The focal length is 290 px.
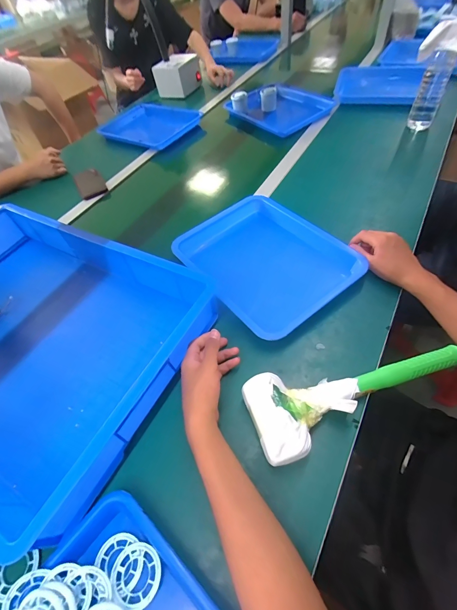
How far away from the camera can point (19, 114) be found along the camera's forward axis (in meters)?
1.400

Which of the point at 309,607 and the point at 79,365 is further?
the point at 79,365

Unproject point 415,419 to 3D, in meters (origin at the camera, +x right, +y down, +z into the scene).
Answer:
(0.364, 0.224, 0.573)

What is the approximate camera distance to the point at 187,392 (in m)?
0.392

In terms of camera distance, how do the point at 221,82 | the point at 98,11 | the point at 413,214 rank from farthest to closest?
the point at 98,11 → the point at 221,82 → the point at 413,214

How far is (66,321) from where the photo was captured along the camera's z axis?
23.35 inches

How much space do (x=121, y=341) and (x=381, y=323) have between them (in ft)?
1.537

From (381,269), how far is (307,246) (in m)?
0.159

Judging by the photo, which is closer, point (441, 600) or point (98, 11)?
point (441, 600)

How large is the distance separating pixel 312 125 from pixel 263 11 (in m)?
1.622

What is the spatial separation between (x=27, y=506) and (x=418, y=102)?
1.221 m

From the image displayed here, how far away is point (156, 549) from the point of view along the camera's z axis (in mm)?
342

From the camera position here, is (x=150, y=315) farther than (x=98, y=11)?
No

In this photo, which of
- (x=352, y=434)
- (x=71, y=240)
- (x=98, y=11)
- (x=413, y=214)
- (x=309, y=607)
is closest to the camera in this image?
(x=309, y=607)

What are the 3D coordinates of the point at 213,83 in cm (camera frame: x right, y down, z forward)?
(-6.4, -94.1, 125.2)

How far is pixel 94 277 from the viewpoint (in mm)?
644

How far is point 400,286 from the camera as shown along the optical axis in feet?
1.735

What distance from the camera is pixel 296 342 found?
1.654 feet

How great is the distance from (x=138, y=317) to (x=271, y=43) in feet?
5.752

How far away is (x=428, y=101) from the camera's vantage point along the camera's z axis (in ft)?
2.716

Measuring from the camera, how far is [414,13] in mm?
1316

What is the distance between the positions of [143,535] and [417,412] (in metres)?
0.535

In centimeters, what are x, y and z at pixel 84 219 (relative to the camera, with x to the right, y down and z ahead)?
(-51.9, -30.9, 106.0)
